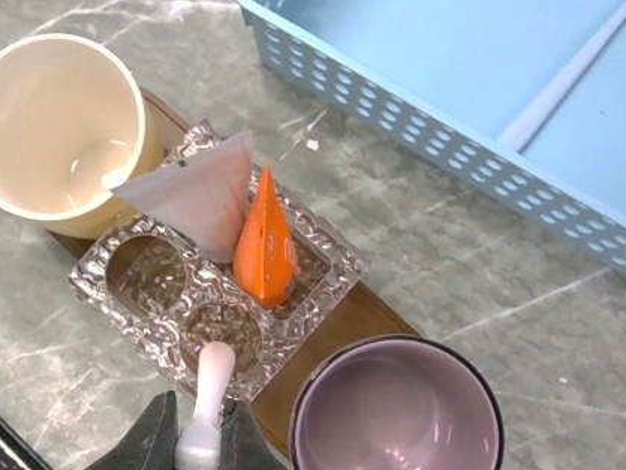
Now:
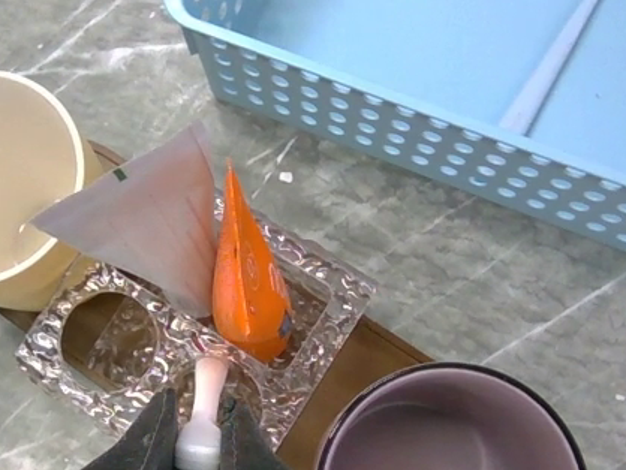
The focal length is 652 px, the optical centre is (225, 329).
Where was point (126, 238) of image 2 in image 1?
[176, 205]
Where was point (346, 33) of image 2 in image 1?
[388, 18]
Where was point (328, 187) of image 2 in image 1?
[348, 160]
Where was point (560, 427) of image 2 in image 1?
[491, 399]
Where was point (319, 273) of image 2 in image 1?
[325, 245]
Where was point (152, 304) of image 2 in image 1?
[186, 252]
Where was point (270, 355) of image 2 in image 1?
[274, 304]
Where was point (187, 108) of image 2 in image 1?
[235, 67]
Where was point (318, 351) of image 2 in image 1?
[313, 309]
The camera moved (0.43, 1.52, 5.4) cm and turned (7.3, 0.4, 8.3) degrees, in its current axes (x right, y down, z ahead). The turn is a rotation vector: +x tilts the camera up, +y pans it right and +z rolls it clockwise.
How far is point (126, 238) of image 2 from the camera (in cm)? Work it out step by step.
Same point in image 1: (176, 205)
Lens distortion: small
Without the rotation = (176, 205) rotated by (-7.3, -0.4, -8.3) degrees = (161, 298)
Shift in y = 298 − 238 = 60 px
Pixels from centre = 298 − 329 = -31 px
Depth = (focal length × move down − pixels from centre × move ahead) / shift = (652 × 1.52 − (-31) × 5.4) / 60 = (991.04 − (-167.4)) / 60 = 1158.44 / 60 = 19.3 cm
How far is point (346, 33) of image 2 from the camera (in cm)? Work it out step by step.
Same point in image 1: (388, 18)
Lens distortion: small
Without the rotation = (388, 18) rotated by (-7.3, -0.4, -8.3) degrees = (337, 96)
Shift in y = 96 − 33 = 63 px
Pixels from centre = 96 − 329 = -233 px
Depth = (focal length × move down − pixels from centre × move ahead) / shift = (652 × 1.52 − (-233) × 5.4) / 63 = (991.04 − (-1258.2)) / 63 = 2249.24 / 63 = 35.7 cm
